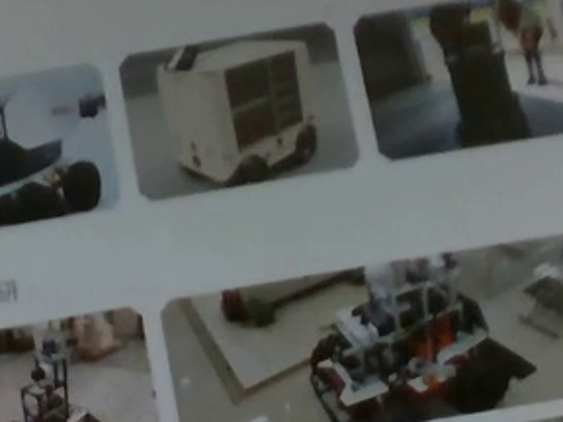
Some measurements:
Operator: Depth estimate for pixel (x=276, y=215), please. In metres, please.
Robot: 0.218 metres
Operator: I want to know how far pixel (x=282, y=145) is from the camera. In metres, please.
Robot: 0.221 metres
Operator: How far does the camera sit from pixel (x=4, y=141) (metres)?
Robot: 0.215 metres
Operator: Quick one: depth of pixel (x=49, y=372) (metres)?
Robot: 0.206 metres
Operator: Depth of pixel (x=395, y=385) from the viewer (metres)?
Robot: 0.214 metres
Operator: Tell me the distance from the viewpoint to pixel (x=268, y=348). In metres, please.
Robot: 0.212 metres
